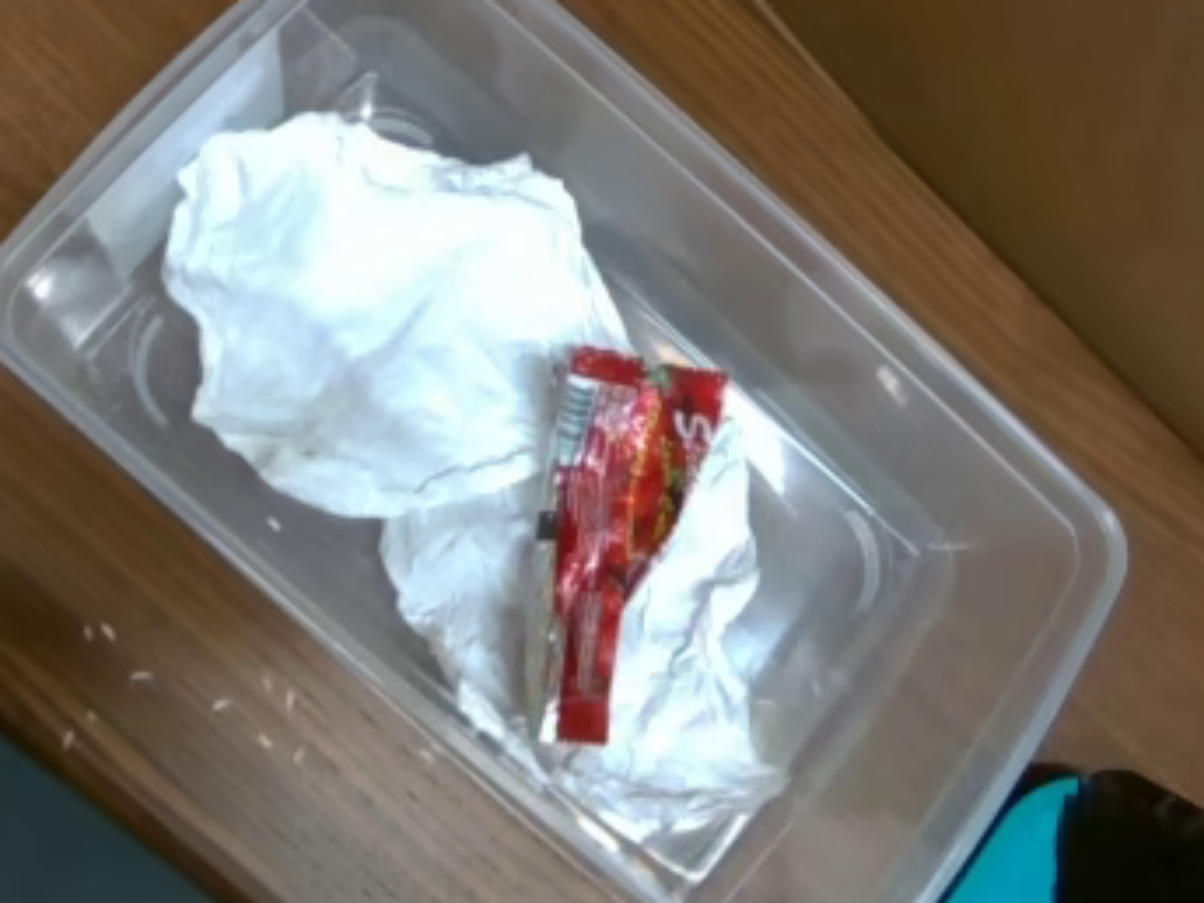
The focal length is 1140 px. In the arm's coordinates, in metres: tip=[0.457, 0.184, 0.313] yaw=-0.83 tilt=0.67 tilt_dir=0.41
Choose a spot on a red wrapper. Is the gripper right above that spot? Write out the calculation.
Red wrapper: pixel (638, 411)
Spot straight below the gripper: (293, 656)
Offset right in the picture ≈ 0.112 m
Offset up in the picture ≈ 0.086 m
Picture right, in the arm's axes = (cos(yaw), sin(yaw)) = (cos(-0.83), sin(-0.83)) = (0.675, -0.738)
Picture up, in the arm's axes = (-sin(yaw), cos(yaw)) = (0.738, 0.675)
Move = offset right × picture right + offset up × picture up = 0.112 × (0.675, -0.738) + 0.086 × (0.738, 0.675) = (0.139, -0.025) m
Goal = tip + move = (0.457, 0.184) + (0.139, -0.025) = (0.596, 0.159) m
Length of the move = √(0.139² + (-0.025)²) = 0.141 m
Lined up (within 0.02 m)? 0.141 ≥ 0.02, so no
